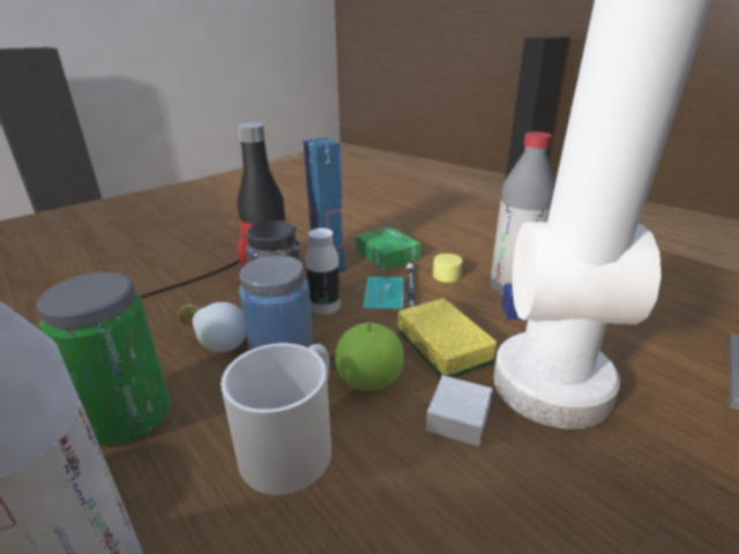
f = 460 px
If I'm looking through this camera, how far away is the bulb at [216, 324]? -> 20.1 inches.
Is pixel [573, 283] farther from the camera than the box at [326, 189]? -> No.
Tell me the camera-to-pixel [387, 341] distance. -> 18.1 inches.
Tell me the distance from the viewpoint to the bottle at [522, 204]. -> 23.0 inches.
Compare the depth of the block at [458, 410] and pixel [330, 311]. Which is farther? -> Pixel [330, 311].
